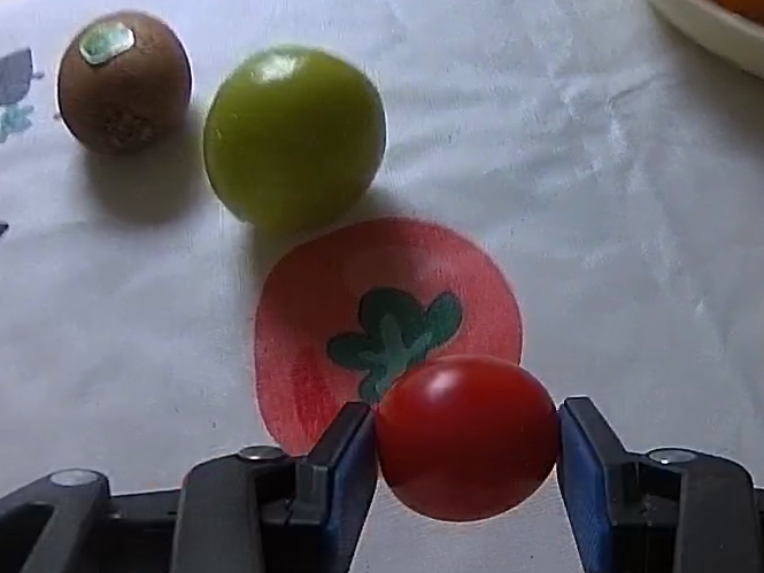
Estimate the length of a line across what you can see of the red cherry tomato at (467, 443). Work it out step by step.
Actual span ≈ 2.8 cm
Edges: (460, 354), (473, 520)
Span in pixels = √((473 − 460)² + (520 − 354)²) = 167 px
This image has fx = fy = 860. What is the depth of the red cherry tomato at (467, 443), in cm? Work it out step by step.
Distance from the camera = focal length × actual span ÷ span in pixels = 860 × 2.8 ÷ 167 = 14.4 cm
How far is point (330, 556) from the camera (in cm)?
10.2
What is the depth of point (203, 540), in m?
0.084
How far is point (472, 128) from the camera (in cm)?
28.8
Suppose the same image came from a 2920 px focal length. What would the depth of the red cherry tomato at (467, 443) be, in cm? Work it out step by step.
Distance from the camera = focal length × actual span ÷ span in pixels = 2920 × 2.8 ÷ 167 = 49.0 cm
